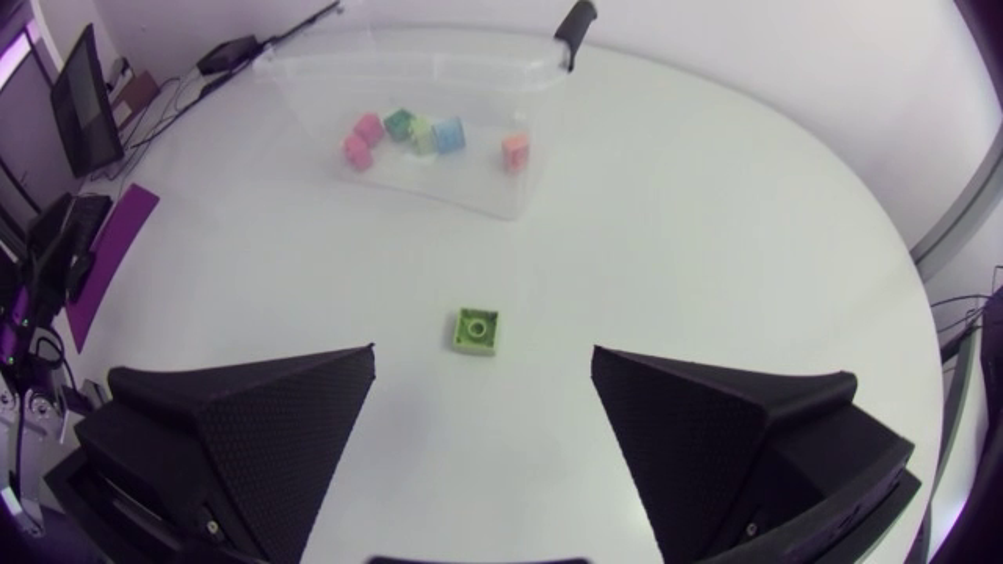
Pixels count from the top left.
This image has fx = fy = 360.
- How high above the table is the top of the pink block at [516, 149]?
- 110 millimetres
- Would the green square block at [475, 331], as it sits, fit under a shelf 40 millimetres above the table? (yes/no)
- yes
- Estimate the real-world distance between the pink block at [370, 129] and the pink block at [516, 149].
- 137 millimetres
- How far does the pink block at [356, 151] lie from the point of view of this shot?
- 335 millimetres
